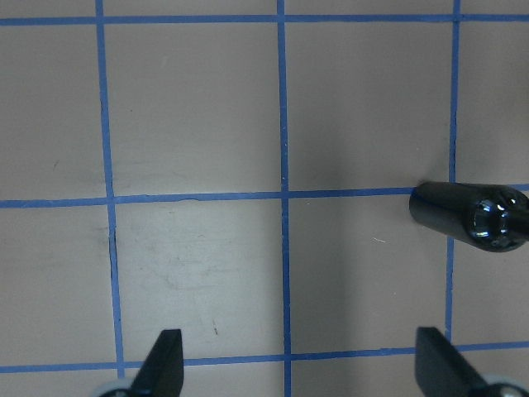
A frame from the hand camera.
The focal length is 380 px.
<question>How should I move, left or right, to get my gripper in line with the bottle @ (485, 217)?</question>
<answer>Right.</answer>
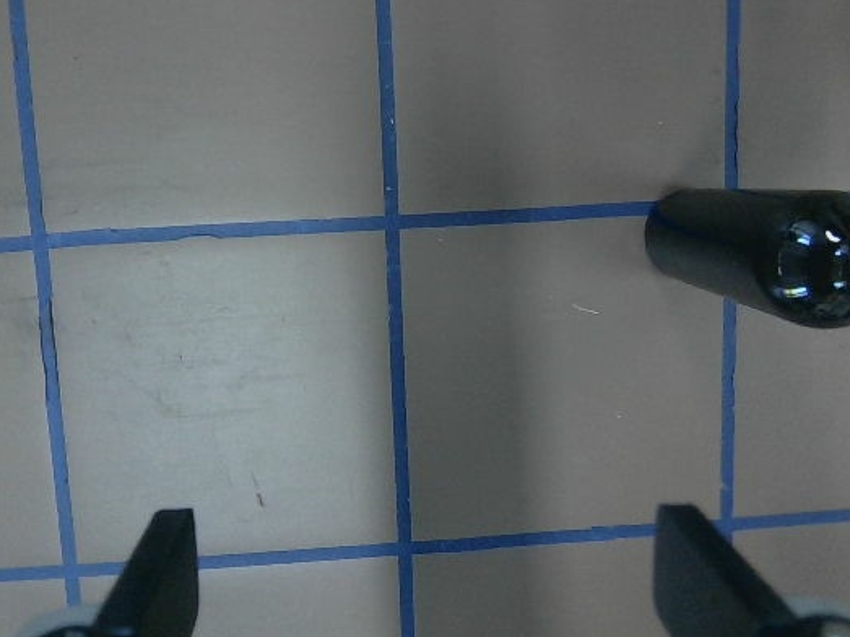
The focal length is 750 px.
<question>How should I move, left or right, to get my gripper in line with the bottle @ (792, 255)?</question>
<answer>Right.</answer>
